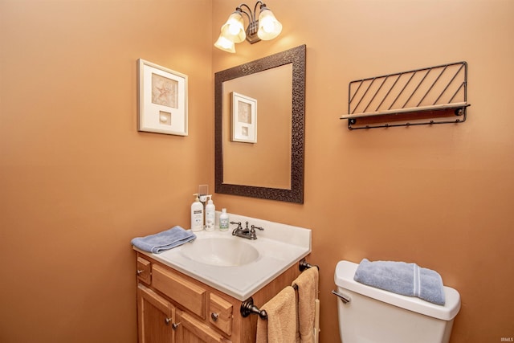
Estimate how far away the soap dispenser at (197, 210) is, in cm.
146.5
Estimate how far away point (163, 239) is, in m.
1.23
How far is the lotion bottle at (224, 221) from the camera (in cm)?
144.9
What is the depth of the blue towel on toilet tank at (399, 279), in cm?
88.2
